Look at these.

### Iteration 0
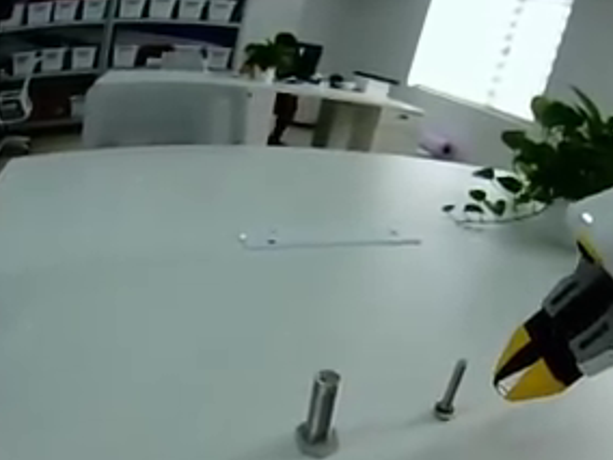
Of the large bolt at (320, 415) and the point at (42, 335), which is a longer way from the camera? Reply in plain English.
The point at (42, 335) is more distant.

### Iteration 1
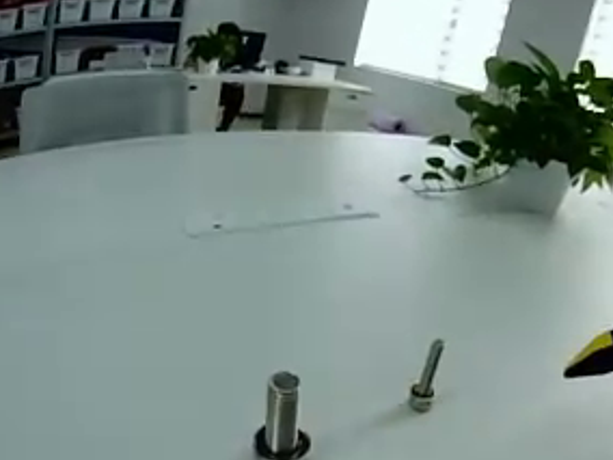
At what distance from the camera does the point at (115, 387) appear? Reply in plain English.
It's 31.3 centimetres away.
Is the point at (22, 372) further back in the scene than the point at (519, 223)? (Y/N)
N
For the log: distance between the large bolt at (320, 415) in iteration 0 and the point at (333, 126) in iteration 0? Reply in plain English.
I'd say 318.3 centimetres.
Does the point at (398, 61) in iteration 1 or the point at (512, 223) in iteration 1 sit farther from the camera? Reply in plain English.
The point at (398, 61) in iteration 1, I'd say.
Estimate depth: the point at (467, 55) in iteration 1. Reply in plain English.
321.5 centimetres or so.
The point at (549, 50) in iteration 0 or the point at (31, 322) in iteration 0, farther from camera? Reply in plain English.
The more distant is the point at (549, 50) in iteration 0.
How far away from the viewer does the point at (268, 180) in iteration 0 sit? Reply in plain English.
Approximately 94.2 centimetres.
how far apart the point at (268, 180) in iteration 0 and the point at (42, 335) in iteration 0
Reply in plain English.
Around 60.7 centimetres.
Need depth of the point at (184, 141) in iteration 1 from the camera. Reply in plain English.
Roughly 104.7 centimetres.
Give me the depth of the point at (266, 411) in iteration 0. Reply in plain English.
Estimated at 35.1 centimetres.
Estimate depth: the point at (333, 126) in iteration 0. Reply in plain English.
Depth: 335.2 centimetres.
